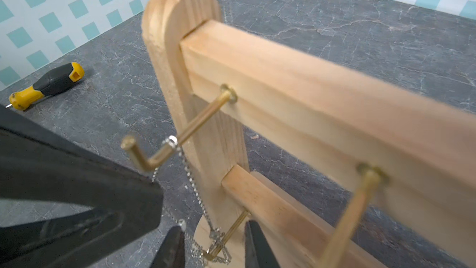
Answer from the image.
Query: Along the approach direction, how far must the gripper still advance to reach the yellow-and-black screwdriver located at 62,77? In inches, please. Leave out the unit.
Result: 11.1
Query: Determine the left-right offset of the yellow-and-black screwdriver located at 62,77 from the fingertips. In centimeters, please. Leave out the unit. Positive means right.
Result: -23.3
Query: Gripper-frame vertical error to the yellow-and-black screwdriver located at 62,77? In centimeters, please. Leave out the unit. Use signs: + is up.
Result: -3.6
